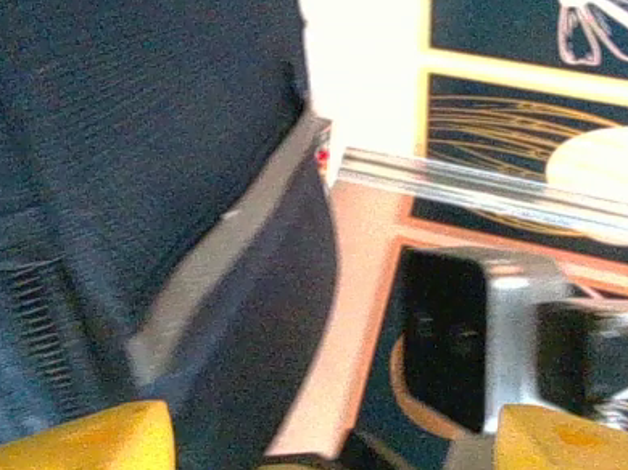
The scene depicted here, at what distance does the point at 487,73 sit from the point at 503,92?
1.56 inches

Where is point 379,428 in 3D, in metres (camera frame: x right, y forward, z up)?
(0.084, 0.826, -0.247)

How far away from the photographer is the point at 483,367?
0.487ft

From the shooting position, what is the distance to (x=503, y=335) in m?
0.145

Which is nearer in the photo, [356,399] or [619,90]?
[619,90]

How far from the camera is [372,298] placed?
888 mm

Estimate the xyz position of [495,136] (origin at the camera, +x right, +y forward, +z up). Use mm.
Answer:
(231, 804, 127)

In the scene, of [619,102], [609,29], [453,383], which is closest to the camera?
[453,383]

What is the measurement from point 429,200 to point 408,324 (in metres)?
0.776

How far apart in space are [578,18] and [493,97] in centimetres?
16.1

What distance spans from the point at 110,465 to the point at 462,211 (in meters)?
0.887

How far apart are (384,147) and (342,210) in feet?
0.364

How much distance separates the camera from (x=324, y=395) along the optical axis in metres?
0.841

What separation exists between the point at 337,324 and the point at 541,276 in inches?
29.10

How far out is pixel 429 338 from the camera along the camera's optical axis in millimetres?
168

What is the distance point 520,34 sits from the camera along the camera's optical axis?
0.620m

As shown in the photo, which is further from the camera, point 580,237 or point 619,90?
point 580,237

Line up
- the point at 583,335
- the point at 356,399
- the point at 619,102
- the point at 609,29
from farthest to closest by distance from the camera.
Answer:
the point at 356,399 → the point at 619,102 → the point at 609,29 → the point at 583,335

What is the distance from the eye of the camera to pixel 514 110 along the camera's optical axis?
2.428 feet

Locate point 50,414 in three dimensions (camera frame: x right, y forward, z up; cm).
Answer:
(-4.7, 11.5, -3.2)

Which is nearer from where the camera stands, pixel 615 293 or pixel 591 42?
pixel 591 42

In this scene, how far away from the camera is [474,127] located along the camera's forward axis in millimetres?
802

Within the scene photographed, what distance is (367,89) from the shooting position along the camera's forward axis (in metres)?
0.789
